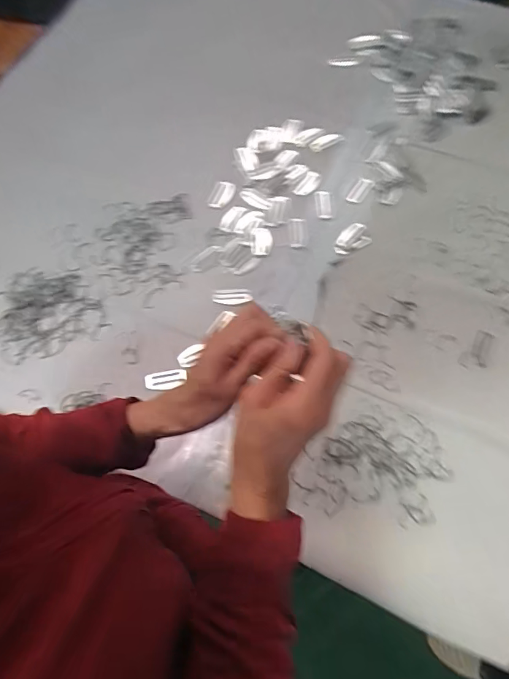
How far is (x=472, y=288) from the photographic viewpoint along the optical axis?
2.355 ft

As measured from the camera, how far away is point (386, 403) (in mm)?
653

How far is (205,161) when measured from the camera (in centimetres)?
105.9

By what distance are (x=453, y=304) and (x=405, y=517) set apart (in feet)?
1.143

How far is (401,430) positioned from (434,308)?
0.707ft

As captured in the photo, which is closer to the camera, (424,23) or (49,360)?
(49,360)

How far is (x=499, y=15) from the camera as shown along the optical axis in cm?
84.5

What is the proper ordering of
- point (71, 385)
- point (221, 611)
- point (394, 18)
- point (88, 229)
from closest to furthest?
point (221, 611) < point (71, 385) < point (88, 229) < point (394, 18)

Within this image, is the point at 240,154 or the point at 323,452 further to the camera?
the point at 240,154

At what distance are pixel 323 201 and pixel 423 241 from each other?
0.628ft

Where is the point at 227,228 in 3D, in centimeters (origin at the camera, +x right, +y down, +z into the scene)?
(-4.8, -19.8, 76.5)

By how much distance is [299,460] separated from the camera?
62.2cm

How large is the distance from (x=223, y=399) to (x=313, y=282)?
1.413 feet

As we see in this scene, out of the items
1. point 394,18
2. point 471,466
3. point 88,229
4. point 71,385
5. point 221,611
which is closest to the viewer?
point 221,611

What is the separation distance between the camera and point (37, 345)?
0.696 meters

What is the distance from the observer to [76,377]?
676 mm

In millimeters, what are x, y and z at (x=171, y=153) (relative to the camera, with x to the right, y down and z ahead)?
(-211, -471, 1083)

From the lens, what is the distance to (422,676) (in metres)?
1.128

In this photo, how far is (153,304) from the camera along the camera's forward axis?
0.713 meters

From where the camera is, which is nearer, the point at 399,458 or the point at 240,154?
the point at 399,458

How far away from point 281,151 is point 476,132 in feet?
1.234

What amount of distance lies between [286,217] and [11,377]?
532 mm

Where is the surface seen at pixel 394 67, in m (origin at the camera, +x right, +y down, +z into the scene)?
(0.278, -0.539, 0.847)
